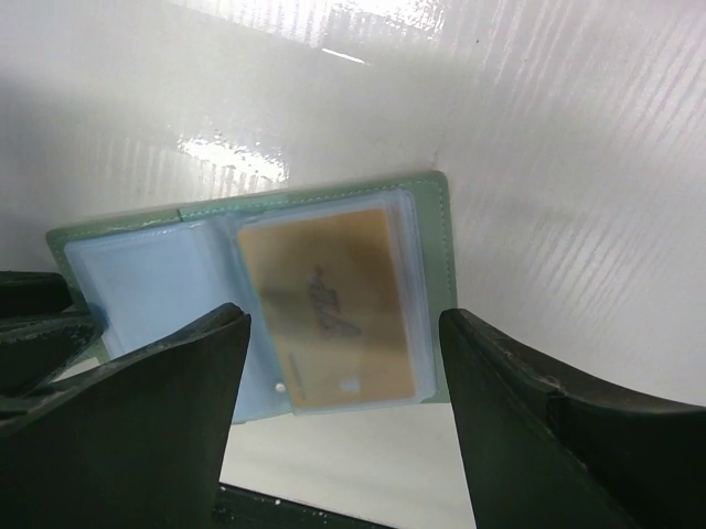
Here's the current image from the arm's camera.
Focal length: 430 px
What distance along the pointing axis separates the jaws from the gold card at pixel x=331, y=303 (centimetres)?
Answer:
1.7 centimeters
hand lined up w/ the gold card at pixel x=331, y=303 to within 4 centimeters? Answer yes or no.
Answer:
yes
